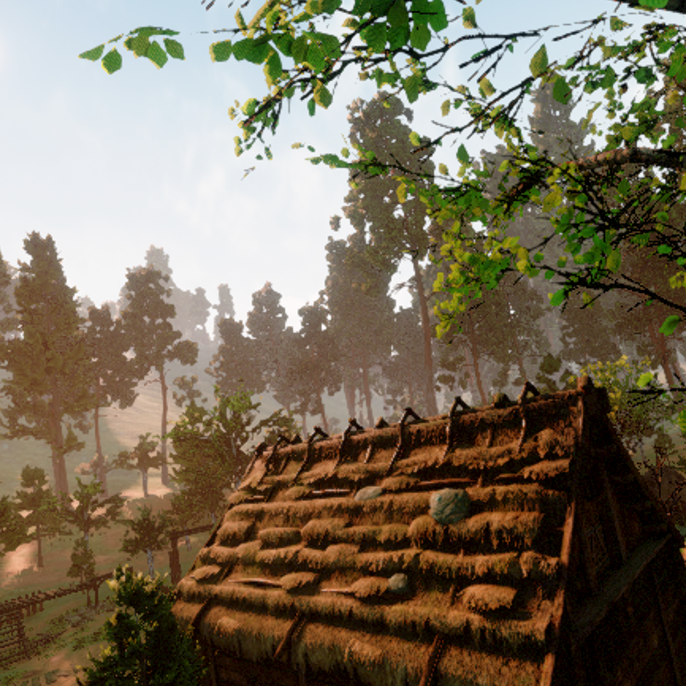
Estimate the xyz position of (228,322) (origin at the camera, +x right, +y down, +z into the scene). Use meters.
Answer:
(-17.22, -2.98, 80.17)

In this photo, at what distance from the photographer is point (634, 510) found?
12238mm

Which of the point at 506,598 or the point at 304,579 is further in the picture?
the point at 304,579

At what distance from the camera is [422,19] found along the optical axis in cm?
370

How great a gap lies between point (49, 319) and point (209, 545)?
5739cm

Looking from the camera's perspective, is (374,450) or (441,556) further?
(374,450)

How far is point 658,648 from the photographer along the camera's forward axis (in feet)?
35.4

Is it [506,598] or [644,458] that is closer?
[506,598]

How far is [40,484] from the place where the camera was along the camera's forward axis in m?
47.0

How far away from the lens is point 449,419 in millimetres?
12866

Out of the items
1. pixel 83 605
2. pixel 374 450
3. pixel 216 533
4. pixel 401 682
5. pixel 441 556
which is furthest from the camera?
pixel 83 605

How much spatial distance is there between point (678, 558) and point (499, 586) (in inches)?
286

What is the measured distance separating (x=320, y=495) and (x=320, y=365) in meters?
60.8

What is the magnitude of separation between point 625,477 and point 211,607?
11482mm

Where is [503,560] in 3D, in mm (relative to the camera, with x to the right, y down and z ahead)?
(2979, 4013, 9003)

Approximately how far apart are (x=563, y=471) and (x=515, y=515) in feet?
4.17

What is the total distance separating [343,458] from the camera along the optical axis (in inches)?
602

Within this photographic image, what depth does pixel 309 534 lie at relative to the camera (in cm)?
1342

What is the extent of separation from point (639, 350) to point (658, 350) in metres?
2.12

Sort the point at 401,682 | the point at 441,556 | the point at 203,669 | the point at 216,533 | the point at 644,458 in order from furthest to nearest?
the point at 644,458, the point at 216,533, the point at 203,669, the point at 441,556, the point at 401,682

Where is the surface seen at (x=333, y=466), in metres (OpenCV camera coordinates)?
(-0.21, 3.72, 15.06)

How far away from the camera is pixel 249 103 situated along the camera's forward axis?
413cm

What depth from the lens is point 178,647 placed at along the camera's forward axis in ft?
39.5
